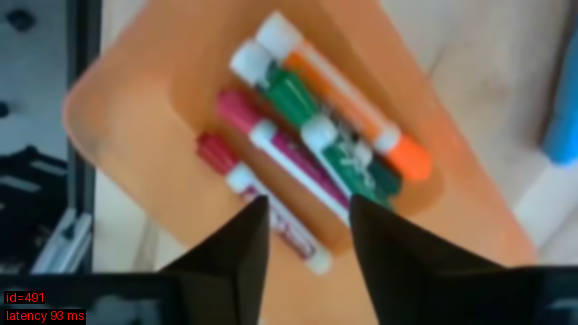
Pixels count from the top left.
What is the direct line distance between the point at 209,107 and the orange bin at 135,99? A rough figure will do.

My estimate is 47 mm.

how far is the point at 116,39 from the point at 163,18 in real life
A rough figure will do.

33 mm or so.

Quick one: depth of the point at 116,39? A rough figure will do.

Roughly 168 mm.

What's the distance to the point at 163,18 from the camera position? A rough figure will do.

Around 160 mm.

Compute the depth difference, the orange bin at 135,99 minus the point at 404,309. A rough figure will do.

The orange bin at 135,99 is 111 mm farther back.

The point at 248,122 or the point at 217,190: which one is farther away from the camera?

the point at 217,190

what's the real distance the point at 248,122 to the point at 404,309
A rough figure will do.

117 mm or so.

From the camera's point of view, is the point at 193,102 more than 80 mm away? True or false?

True

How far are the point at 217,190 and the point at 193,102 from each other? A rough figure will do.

roughly 59 mm

